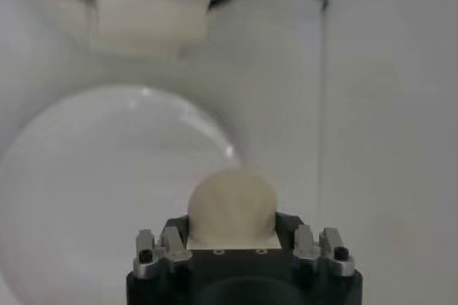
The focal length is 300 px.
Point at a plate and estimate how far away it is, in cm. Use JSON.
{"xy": [92, 199], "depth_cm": 38.2}
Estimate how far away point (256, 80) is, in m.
0.479
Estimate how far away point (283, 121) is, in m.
0.498
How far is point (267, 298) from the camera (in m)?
0.129
